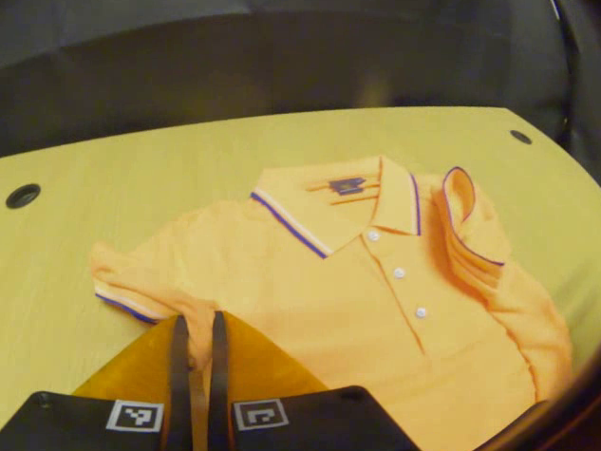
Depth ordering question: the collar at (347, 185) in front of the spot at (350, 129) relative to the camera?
yes
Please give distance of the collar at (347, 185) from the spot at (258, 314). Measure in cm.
18.5 cm
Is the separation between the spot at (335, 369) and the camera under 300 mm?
yes
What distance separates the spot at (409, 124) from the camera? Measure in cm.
44.9 cm
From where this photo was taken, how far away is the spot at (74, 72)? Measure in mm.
308 mm
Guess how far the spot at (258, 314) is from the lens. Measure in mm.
209 mm
